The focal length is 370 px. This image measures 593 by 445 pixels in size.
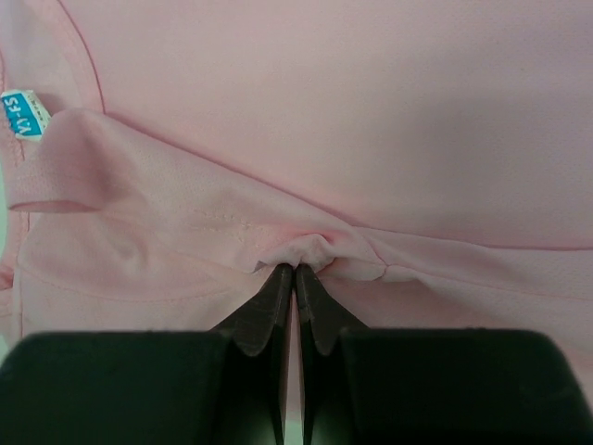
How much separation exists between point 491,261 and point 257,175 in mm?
96

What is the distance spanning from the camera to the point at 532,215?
125 millimetres

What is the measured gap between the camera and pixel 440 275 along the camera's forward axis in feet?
0.448

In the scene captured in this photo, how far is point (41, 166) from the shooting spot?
5.80 inches

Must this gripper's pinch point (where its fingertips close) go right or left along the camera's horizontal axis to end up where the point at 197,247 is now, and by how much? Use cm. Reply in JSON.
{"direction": "left", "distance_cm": 3.9}

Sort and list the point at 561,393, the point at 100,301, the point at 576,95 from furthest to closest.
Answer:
the point at 100,301 → the point at 576,95 → the point at 561,393

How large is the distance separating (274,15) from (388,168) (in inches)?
2.85

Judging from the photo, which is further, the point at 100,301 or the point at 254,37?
the point at 100,301

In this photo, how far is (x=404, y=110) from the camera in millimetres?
132

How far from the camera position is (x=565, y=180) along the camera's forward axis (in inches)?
4.75

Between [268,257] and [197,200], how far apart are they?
0.037m

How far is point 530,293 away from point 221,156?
13.0cm

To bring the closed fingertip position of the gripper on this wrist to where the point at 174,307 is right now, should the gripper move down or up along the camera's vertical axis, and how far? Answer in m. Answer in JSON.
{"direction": "down", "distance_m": 0.021}

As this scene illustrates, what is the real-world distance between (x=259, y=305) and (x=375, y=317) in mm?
69

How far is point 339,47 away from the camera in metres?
0.133

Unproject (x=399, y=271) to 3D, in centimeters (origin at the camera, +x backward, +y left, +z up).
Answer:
(-13.9, -4.0, -1.9)

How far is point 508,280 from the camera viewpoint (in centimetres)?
13.1

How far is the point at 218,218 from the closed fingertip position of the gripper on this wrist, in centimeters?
3.5

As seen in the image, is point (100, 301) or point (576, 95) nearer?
point (576, 95)

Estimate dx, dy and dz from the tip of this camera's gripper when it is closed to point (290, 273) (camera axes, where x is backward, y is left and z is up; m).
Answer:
(0.011, -0.001, -0.001)

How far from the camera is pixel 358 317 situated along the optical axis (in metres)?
0.149

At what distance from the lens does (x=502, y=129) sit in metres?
0.123

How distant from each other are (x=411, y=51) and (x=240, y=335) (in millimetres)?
111

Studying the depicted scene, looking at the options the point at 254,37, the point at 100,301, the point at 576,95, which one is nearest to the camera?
the point at 576,95

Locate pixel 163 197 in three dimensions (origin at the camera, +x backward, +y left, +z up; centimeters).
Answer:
(-15.4, 5.5, 1.0)

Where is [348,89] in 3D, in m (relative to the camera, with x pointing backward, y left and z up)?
(-0.135, -0.020, 0.049)

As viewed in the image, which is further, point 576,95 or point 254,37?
point 254,37
